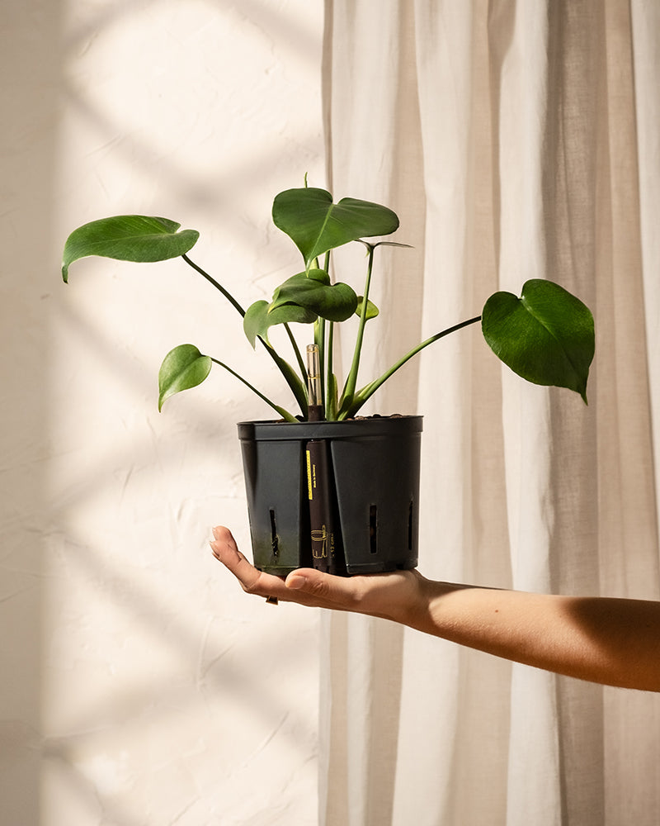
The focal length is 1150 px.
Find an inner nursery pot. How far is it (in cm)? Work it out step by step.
Location: (349, 491)
Endpoints: (247, 491), (418, 496)
Size in pixels = √((418 - 247)² + (496 - 491)²) = 171 px
True size ≈ 14.0 cm
Distance = focal length · true size / size in pixels = 1150 · 14.0 / 171 = 94.2 cm
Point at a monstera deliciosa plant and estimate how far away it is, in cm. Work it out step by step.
Location: (326, 302)
Endpoints: (66, 257), (590, 348)
Size in pixels = √((590 - 66)² + (348 - 257)²) = 532 px
True size ≈ 40.4 cm
Distance = focal length · true size / size in pixels = 1150 · 40.4 / 532 = 87.3 cm
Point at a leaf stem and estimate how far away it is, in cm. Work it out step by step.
Location: (359, 337)
Endpoints: (342, 408), (372, 244)
Size in pixels = √((372 - 342)² + (408 - 244)²) = 167 px
True size ≈ 14.1 cm
Distance = focal length · true size / size in pixels = 1150 · 14.1 / 167 = 97.1 cm
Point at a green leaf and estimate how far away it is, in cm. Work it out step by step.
Location: (128, 239)
Endpoints: (65, 244), (199, 234)
Size in pixels = √((199 - 65)² + (244 - 234)²) = 134 px
True size ≈ 10.5 cm
Distance = focal length · true size / size in pixels = 1150 · 10.5 / 134 = 90.1 cm
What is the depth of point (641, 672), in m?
0.97
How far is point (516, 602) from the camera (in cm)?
102.4
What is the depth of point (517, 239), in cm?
129.7
